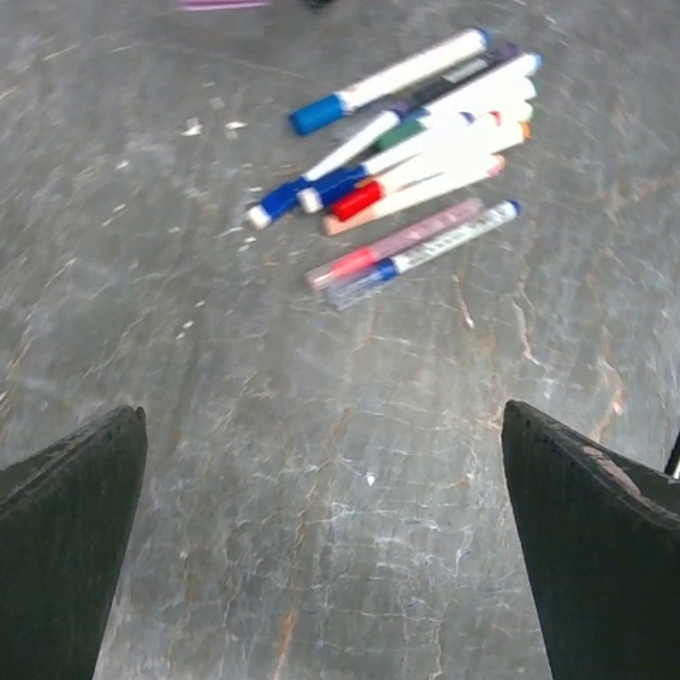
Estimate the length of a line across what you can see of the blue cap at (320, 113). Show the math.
Real size ≈ 3.3 cm
Edge pixels: (293, 127), (341, 103)
Size in pixels = sqrt((341 - 293)^2 + (127 - 103)^2) = 54 px
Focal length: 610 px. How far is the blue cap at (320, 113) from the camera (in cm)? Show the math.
Depth = focal length * real size / size in pixels = 610 * 3.3 / 54 = 37.3 cm
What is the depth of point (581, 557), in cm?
10.1
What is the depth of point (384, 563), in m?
0.333
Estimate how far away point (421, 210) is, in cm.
37.5
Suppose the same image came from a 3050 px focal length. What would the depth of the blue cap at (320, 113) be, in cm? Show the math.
Depth = focal length * real size / size in pixels = 3050 * 3.3 / 54 = 186.4 cm
